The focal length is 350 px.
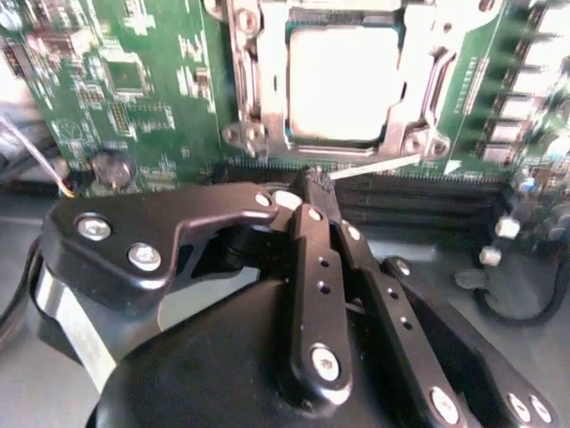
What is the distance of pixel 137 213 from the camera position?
0.270 feet

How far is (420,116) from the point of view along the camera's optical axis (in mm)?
143

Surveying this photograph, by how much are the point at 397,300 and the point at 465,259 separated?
12.4cm

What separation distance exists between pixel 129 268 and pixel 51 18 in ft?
0.425

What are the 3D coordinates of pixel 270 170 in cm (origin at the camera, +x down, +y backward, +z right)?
(-2.0, -17.5, -0.7)

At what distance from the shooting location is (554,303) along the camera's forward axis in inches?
6.48

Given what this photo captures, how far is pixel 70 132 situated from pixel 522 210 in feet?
0.716

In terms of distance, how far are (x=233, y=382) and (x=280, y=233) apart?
0.184 feet

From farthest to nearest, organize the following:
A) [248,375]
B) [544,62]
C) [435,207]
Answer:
1. [435,207]
2. [544,62]
3. [248,375]

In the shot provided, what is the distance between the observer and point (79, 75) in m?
0.156

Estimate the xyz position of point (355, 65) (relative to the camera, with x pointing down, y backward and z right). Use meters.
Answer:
(-0.054, -0.130, 0.027)

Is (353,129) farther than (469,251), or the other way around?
(469,251)

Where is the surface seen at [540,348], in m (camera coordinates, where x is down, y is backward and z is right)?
(0.061, -0.157, 0.116)

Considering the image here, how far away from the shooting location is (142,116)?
0.543ft

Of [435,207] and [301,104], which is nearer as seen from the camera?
[301,104]

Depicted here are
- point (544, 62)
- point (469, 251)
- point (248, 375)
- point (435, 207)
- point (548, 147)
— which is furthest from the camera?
point (469, 251)

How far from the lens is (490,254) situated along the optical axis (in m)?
0.171

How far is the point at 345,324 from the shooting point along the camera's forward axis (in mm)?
74

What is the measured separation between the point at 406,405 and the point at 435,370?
0.012 m

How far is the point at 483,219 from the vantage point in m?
0.174

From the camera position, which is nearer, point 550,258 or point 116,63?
point 116,63

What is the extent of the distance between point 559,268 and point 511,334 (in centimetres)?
4.4

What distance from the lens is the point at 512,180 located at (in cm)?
16.1
